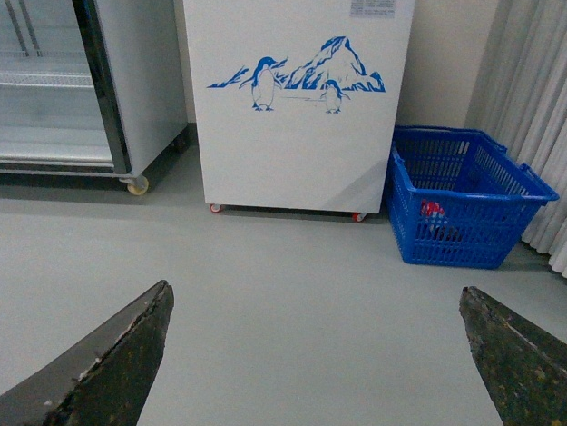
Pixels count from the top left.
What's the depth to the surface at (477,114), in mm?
1198 mm

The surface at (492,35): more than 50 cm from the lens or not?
yes

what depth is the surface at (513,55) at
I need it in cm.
107.5 cm

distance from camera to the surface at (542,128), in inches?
36.4 in

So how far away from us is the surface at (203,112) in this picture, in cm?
91.7 cm

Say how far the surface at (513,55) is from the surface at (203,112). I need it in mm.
926 mm

